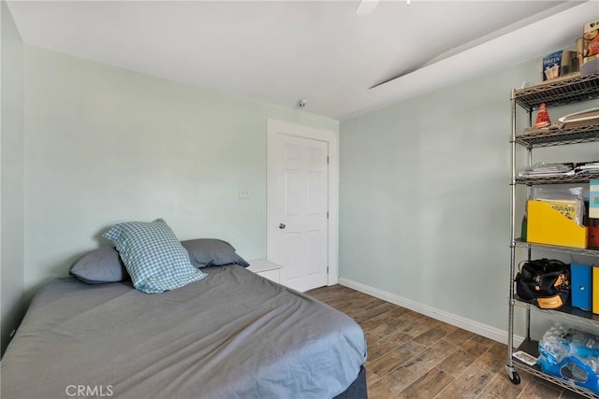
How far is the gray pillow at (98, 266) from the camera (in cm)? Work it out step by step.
Edge pixels: (69, 272), (123, 263)
Actual size ≈ 35.9 cm
Size in pixels = √((123 − 69)² + (272 − 263)²) = 55 px
Focal length ≈ 260 px
Distance = focal length × actual size ÷ size in pixels = 260 × 35.9 ÷ 55 = 169.7 cm
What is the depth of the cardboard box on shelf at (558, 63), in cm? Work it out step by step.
Edge pixels: (541, 69), (578, 58)
Actual size ≈ 24.9 cm
Size in pixels = √((578 − 541)² + (69 − 58)²) = 39 px
Distance = focal length × actual size ÷ size in pixels = 260 × 24.9 ÷ 39 = 166.0 cm
